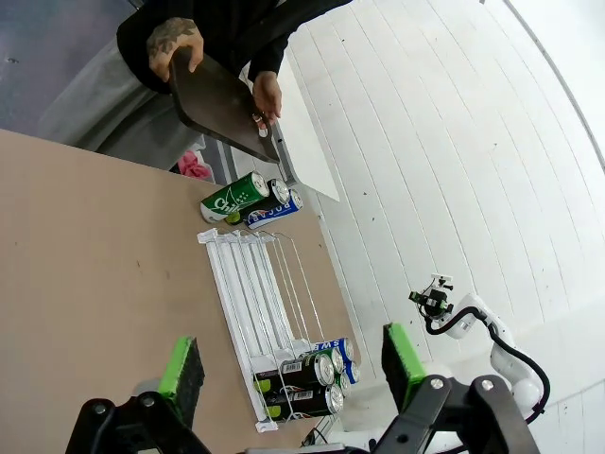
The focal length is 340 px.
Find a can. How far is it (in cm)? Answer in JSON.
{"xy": [250, 188], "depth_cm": 58.1}
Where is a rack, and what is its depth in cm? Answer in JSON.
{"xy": [257, 267], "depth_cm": 73.2}
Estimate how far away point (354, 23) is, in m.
2.283
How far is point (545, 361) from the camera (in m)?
1.625
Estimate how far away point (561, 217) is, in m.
1.680
